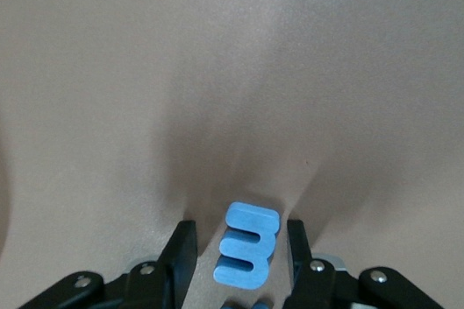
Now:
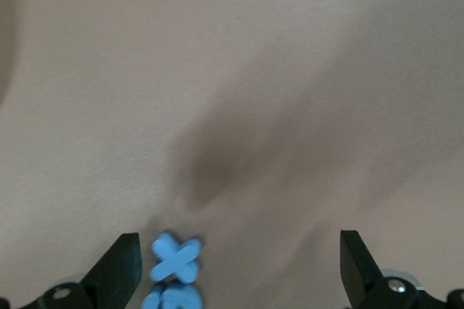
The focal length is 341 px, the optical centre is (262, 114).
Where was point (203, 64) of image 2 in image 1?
[207, 110]
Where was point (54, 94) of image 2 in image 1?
[61, 194]
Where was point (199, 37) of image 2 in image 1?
[193, 83]
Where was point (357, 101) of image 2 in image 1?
[389, 93]
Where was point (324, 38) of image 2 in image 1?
[328, 38]
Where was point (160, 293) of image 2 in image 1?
out of view
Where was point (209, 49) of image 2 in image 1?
[207, 92]
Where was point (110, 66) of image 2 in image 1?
[110, 146]
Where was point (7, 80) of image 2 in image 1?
[8, 196]
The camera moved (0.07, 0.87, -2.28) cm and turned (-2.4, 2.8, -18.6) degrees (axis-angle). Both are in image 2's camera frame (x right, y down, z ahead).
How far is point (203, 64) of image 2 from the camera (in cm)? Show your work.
Same point in image 1: (207, 110)
Lens distortion: small
Corrected for the turn = (207, 110) rotated by (2.4, -2.8, 18.6) degrees = (196, 76)
Parallax in y = 76 - 64 = 12 px
Pixels from centre = 76 - 114 = -38 px
Depth = (focal length * move down - pixels from centre * move ahead) / parallax = (341 * 0.87 - (-38) * (-2.28)) / 12 = (296.67 - 86.64) / 12 = 210.03 / 12 = 17.5 cm
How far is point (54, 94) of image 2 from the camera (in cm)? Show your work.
Same point in image 1: (61, 194)
Lens distortion: small
Corrected for the turn = (61, 194) rotated by (2.4, -2.8, 18.6) degrees = (26, 109)
Parallax in x = 26 - 54 = -28 px
Pixels from centre = 26 - 262 = -236 px
Depth = (focal length * move right - pixels from centre * move ahead) / parallax = (341 * 0.07 - (-236) * (-2.28)) / (-28) = (23.87 - 538.08) / (-28) = -514.21 / (-28) = 18.4 cm
